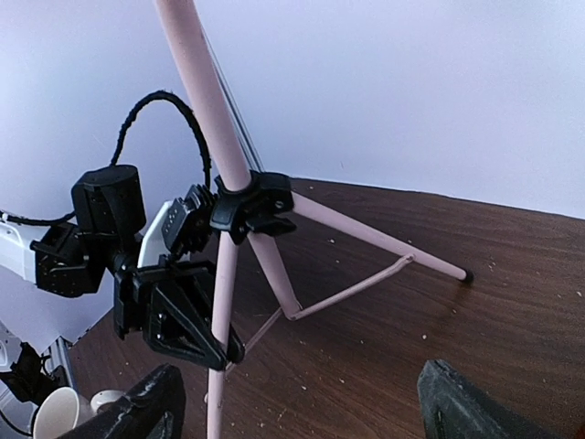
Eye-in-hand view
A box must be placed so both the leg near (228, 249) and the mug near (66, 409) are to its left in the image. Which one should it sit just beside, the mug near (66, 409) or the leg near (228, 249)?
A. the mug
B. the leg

B

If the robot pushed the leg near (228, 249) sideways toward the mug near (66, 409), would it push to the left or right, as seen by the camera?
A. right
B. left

B

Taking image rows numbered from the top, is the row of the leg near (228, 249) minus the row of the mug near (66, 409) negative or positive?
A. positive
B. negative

B

